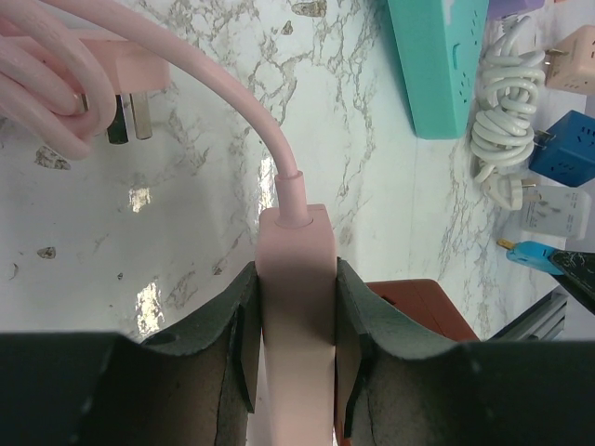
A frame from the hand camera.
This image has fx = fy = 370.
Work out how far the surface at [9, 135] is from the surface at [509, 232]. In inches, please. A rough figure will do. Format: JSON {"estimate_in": 19}
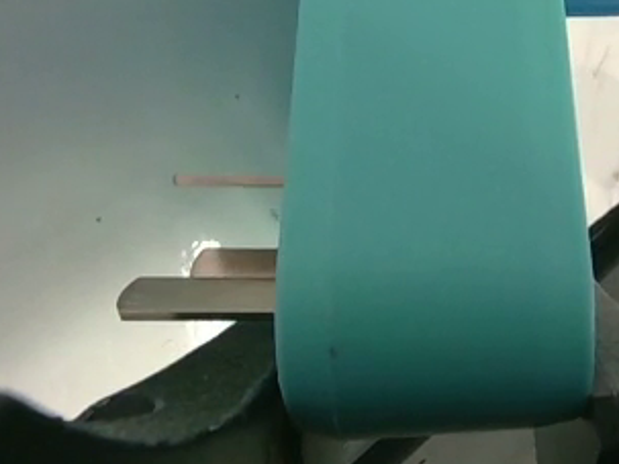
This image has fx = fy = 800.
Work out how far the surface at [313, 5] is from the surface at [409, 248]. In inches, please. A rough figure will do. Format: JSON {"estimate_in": 1}
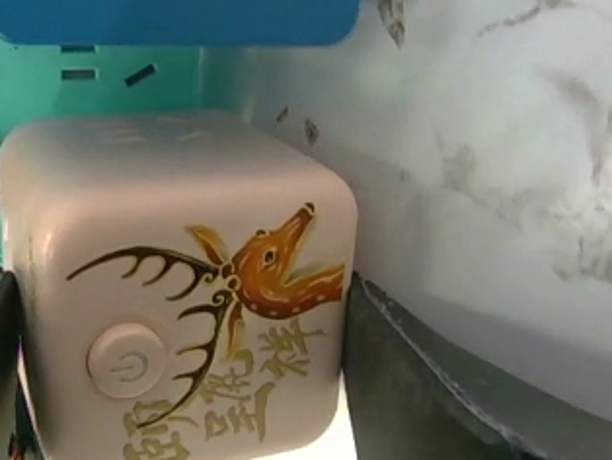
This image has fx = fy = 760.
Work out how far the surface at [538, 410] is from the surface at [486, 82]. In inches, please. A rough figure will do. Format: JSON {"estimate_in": 2}
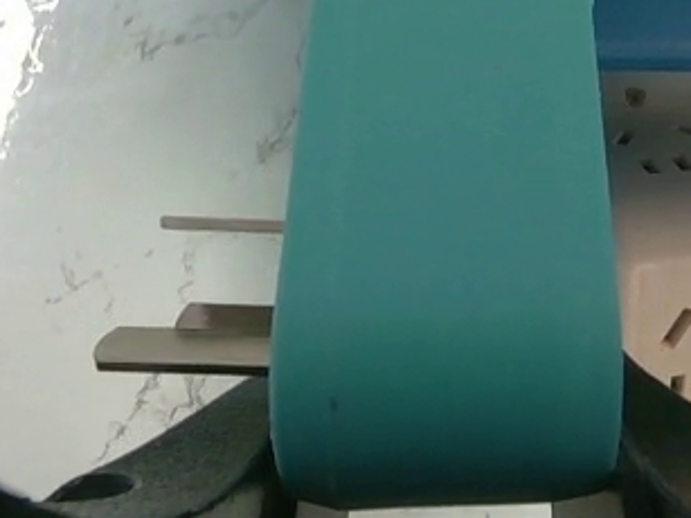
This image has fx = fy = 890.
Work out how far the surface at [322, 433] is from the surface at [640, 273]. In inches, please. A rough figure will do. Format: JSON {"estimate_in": 3}
